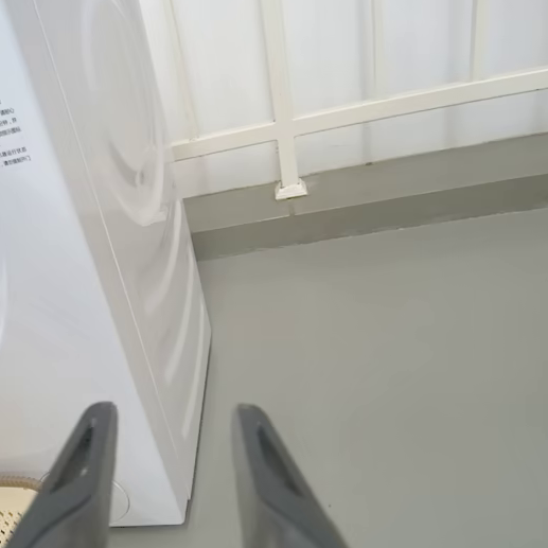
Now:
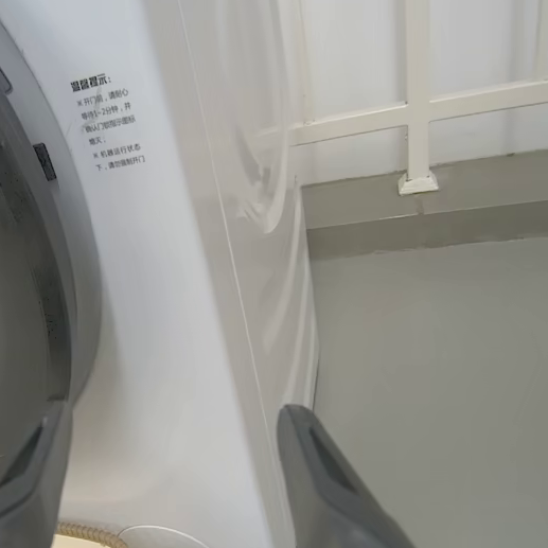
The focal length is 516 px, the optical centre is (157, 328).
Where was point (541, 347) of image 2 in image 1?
[388, 315]
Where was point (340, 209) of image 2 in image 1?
[225, 214]
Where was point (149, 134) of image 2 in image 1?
[32, 140]
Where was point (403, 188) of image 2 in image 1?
[278, 194]
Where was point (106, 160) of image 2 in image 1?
[1, 159]
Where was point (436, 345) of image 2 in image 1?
[308, 320]
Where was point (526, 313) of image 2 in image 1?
[378, 290]
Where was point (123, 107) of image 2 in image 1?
[11, 121]
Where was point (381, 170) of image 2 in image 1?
[261, 180]
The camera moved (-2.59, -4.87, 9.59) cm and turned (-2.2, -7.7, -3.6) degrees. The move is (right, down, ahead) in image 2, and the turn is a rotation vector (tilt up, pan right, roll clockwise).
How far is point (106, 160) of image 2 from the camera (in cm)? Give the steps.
Match in image 1: (1, 159)
Lens distortion: small
Corrected for the turn = (1, 159) rotated by (2.2, 7.7, 3.6) degrees = (84, 135)
Shift in y = 135 − 160 = -25 px
Pixels from centre = 135 − 328 = -193 px
Depth = (focal length × move down − pixels from centre × move ahead) ÷ shift = (516 × (-4.87) − (-193) × 9.59) ÷ (-25) = (-2512.92 − (-1850.87)) ÷ (-25) = -662.05 ÷ (-25) = 26.5 cm
